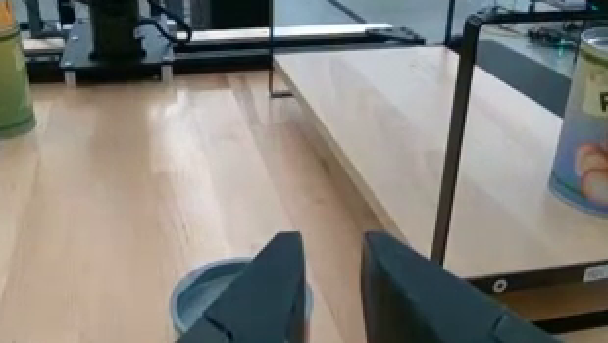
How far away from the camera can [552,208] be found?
394 mm

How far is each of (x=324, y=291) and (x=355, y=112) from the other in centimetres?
18.8

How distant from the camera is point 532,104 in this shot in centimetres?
55.3

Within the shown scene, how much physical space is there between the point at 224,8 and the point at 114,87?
153.8 cm

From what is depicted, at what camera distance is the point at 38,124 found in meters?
0.602

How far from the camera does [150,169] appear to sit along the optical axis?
525 millimetres

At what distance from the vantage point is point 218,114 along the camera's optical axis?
636 mm

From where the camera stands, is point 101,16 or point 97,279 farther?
point 101,16

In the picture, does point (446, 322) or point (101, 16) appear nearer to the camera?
point (446, 322)

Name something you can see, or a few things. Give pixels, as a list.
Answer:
- wooden shelf (434, 151)

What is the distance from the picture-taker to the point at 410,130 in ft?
1.635

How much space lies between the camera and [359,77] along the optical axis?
60.7 cm

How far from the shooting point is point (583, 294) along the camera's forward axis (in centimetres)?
39.1

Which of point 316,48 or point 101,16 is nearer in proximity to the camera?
point 101,16

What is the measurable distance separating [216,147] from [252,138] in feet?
0.121

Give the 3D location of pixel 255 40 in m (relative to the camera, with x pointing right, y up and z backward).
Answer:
(-0.062, 0.167, -0.808)

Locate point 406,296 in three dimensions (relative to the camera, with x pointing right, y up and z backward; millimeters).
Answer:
(13, -16, -81)

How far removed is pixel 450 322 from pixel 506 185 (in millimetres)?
368
